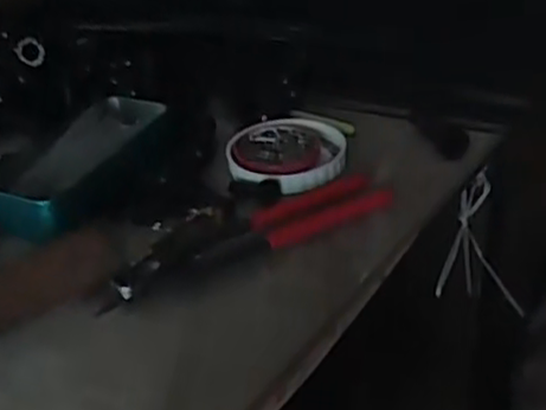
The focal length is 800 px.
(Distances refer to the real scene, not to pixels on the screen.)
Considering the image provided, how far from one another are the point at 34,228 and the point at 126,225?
60mm

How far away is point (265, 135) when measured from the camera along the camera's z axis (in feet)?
2.115

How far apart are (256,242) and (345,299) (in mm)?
72

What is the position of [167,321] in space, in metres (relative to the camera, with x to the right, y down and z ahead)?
(-0.062, 0.069, 0.469)

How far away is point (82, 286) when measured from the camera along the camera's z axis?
1.630 ft

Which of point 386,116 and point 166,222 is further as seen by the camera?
point 386,116

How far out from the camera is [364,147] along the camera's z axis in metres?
0.638

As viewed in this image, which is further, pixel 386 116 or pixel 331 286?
pixel 386 116

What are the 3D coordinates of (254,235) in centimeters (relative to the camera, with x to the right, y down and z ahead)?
(-1.2, 2.0, 52.4)

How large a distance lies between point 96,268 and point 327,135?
0.231 meters

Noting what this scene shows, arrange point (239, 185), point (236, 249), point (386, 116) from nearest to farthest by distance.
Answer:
point (236, 249) < point (239, 185) < point (386, 116)

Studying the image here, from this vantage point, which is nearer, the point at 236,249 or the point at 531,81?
the point at 236,249

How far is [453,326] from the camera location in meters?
1.048

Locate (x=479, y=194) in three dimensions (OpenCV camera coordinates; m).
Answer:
(0.227, -0.011, 0.873)

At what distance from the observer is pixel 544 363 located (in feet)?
3.422

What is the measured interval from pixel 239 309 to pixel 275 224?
0.077 metres

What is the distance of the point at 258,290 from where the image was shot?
488 mm

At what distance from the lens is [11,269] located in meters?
0.489

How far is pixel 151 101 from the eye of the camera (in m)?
0.665

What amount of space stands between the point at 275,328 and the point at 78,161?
9.01 inches

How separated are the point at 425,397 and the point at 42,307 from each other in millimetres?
766

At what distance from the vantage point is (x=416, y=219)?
1.780 feet

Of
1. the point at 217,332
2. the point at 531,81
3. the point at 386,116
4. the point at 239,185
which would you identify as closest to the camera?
the point at 217,332
